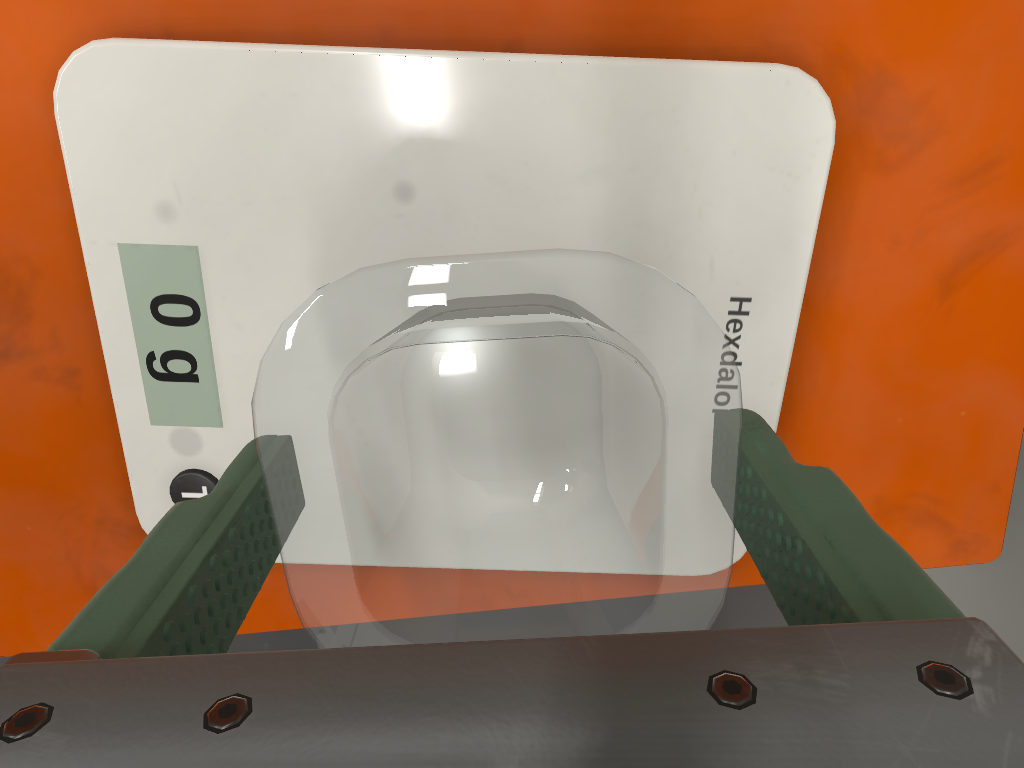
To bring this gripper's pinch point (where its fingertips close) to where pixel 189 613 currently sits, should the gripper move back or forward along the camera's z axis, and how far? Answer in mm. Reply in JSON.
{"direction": "back", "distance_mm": 54}

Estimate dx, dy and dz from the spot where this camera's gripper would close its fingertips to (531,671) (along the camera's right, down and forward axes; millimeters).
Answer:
(4, 12, -93)

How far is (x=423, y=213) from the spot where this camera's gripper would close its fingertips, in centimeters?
7.9

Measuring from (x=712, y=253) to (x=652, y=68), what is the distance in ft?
0.179

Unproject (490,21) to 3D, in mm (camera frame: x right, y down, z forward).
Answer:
(-6, -105, 192)

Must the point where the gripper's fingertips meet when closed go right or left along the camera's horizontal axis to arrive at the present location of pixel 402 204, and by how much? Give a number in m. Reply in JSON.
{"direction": "left", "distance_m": 0.030}

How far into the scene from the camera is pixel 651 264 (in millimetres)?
200

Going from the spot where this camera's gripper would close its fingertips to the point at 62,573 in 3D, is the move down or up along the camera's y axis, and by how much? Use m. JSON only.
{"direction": "down", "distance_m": 0.057}

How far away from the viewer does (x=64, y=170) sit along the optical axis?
0.208m

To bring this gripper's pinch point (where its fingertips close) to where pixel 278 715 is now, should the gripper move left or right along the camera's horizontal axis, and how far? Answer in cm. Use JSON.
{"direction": "left", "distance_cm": 2.1}

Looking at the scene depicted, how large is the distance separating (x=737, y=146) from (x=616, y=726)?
16.8 cm

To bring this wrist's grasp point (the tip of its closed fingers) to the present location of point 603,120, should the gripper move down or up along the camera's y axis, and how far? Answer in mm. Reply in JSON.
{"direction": "up", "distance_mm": 92}

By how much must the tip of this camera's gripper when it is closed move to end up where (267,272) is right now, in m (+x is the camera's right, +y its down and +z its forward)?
(-0.072, -0.052, 0.039)

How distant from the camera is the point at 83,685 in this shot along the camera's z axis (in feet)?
0.235

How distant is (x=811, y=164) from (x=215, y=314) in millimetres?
183

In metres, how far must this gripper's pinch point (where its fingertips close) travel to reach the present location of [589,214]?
0.079

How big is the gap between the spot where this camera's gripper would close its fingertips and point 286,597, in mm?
155

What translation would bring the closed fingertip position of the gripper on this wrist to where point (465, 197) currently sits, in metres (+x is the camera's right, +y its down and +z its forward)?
(-0.012, -0.072, 0.031)

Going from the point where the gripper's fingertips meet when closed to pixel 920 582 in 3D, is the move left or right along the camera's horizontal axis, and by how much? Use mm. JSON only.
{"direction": "right", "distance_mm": 61}

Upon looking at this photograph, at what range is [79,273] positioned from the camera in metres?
0.220
